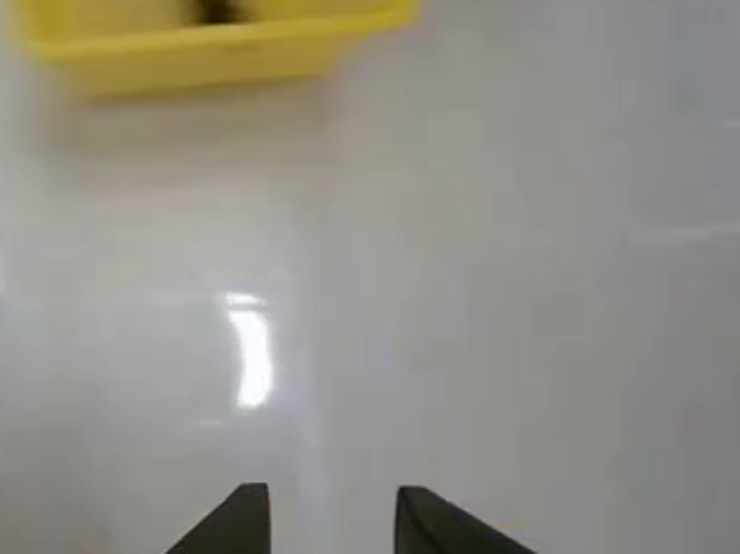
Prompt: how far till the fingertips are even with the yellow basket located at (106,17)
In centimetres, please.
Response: Approx. 17.6 cm.

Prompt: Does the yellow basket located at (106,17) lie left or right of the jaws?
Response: My answer: left.

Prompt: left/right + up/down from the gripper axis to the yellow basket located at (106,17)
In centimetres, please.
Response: It's 6.4 cm left and 8.8 cm up.

